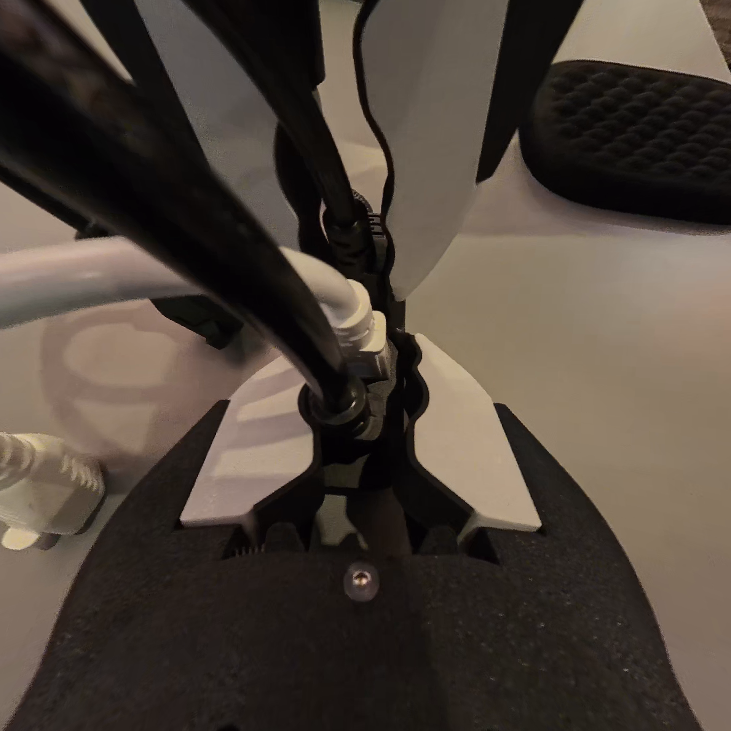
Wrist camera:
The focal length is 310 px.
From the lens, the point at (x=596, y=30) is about 27.3 centimeters away.
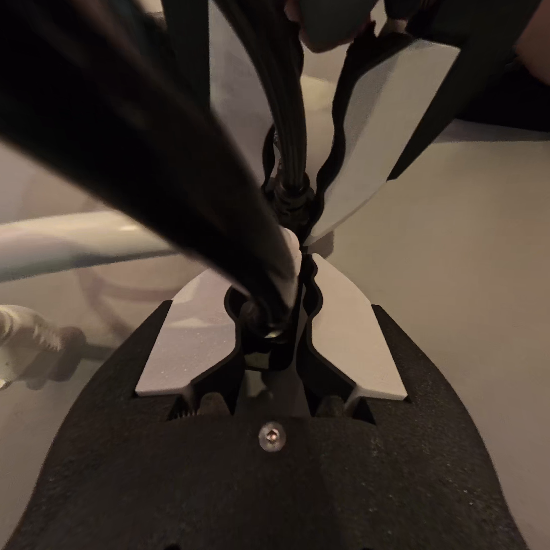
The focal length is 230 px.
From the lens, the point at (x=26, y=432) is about 13.0 centimeters away.
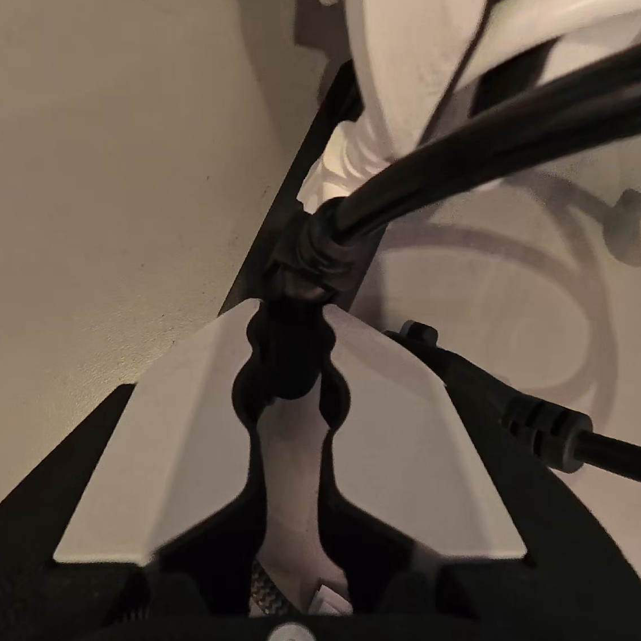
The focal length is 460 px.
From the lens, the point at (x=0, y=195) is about 15.8 centimeters away.
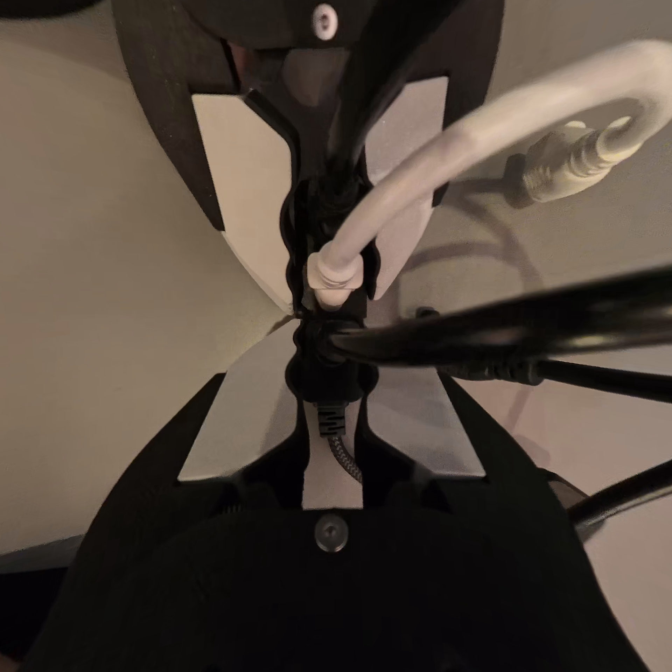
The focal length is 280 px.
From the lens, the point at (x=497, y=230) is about 17.6 centimeters away.
